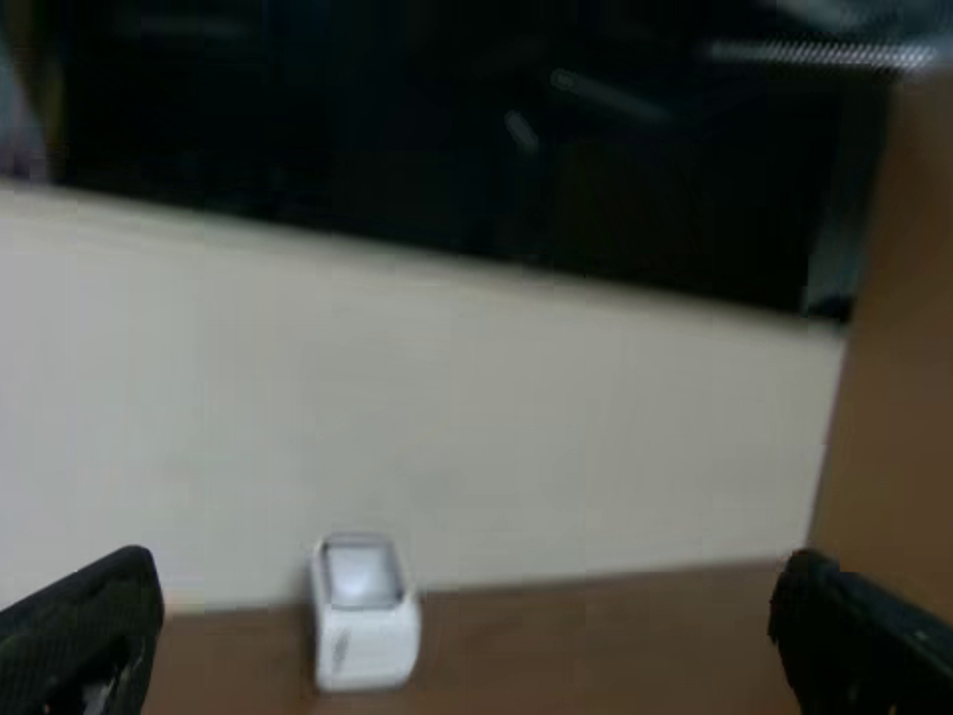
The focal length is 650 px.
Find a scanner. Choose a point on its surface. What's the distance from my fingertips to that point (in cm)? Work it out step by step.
Where the fingertips would meet: at (458, 587), depth ≈ 9.5 cm
Scanner: at (364, 614), depth ≈ 55.5 cm
Forward = object depth - fingertip depth = 55.5 - 9.5 = 46.0 cm
Right of the fingertips ≈ -8.6 cm
Down from the fingertips ≈ 18.7 cm
Straight-line distance = √(forward² + right² + down²) = √(46.0² + (-8.6)² + 18.7²) = 50.4 cm
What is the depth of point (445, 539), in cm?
74.3
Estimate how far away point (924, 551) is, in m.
0.891
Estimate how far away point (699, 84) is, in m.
0.915
